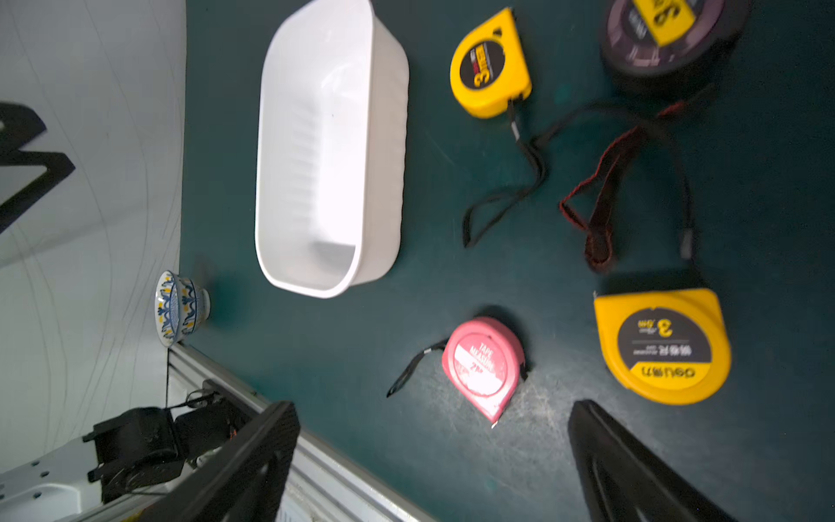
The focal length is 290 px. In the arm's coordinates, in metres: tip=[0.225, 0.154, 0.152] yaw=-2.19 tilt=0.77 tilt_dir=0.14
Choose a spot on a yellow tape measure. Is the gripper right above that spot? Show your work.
Yellow tape measure: pixel (665, 345)
Going straight down, the gripper lands at: (537, 341)
Offset right in the image ≈ 0.071 m
Offset up in the image ≈ 0.010 m
Image right, in the arm's axes = (cos(yaw), sin(yaw)) = (cos(-2.19), sin(-2.19)) = (-0.580, -0.814)
Image up, in the arm's axes = (-sin(yaw), cos(yaw)) = (0.814, -0.580)
Move = offset right × image right + offset up × image up = 0.071 × (-0.580, -0.814) + 0.010 × (0.814, -0.580) = (-0.033, -0.064) m
New position = tip + move = (0.225, 0.154) + (-0.033, -0.064) = (0.192, 0.090) m
Length of the move = √((-0.033)² + (-0.064)²) = 0.072 m
Lined up (within 0.02 m)? 0.072 ≥ 0.02, so no
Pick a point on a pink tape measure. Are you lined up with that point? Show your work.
Pink tape measure: pixel (482, 363)
Going straight down, the gripper lands at: (537, 341)
Offset right in the image ≈ -0.032 m
Offset up in the image ≈ -0.014 m
Image right, in the arm's axes = (cos(yaw), sin(yaw)) = (cos(-2.19), sin(-2.19)) = (-0.580, -0.814)
Image up, in the arm's axes = (-sin(yaw), cos(yaw)) = (0.814, -0.580)
Move = offset right × image right + offset up × image up = -0.032 × (-0.580, -0.814) + (-0.014) × (0.814, -0.580) = (0.007, 0.034) m
New position = tip + move = (0.225, 0.154) + (0.007, 0.034) = (0.232, 0.188) m
Length of the move = √(0.007² + 0.034²) = 0.035 m
Lined up (within 0.02 m)? 0.035 ≥ 0.02, so no
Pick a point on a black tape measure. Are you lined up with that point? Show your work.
Black tape measure: pixel (665, 40)
Going straight down, the gripper lands at: (537, 341)
Offset right in the image ≈ 0.076 m
Offset up in the image ≈ 0.157 m
Image right, in the arm's axes = (cos(yaw), sin(yaw)) = (cos(-2.19), sin(-2.19)) = (-0.580, -0.814)
Image up, in the arm's axes = (-sin(yaw), cos(yaw)) = (0.814, -0.580)
Move = offset right × image right + offset up × image up = 0.076 × (-0.580, -0.814) + 0.157 × (0.814, -0.580) = (0.084, -0.153) m
New position = tip + move = (0.225, 0.154) + (0.084, -0.153) = (0.309, 0.001) m
Length of the move = √(0.084² + (-0.153)²) = 0.175 m
Lined up (within 0.02 m)? 0.175 ≥ 0.02, so no
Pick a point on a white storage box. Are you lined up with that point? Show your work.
White storage box: pixel (335, 77)
Going straight down, the gripper lands at: (537, 341)
Offset right in the image ≈ -0.226 m
Offset up in the image ≈ 0.265 m
Image right, in the arm's axes = (cos(yaw), sin(yaw)) = (cos(-2.19), sin(-2.19)) = (-0.580, -0.814)
Image up, in the arm's axes = (-sin(yaw), cos(yaw)) = (0.814, -0.580)
Move = offset right × image right + offset up × image up = -0.226 × (-0.580, -0.814) + 0.265 × (0.814, -0.580) = (0.347, 0.030) m
New position = tip + move = (0.225, 0.154) + (0.347, 0.030) = (0.572, 0.184) m
Length of the move = √(0.347² + 0.030²) = 0.348 m
Lined up (within 0.02 m)? 0.348 ≥ 0.02, so no
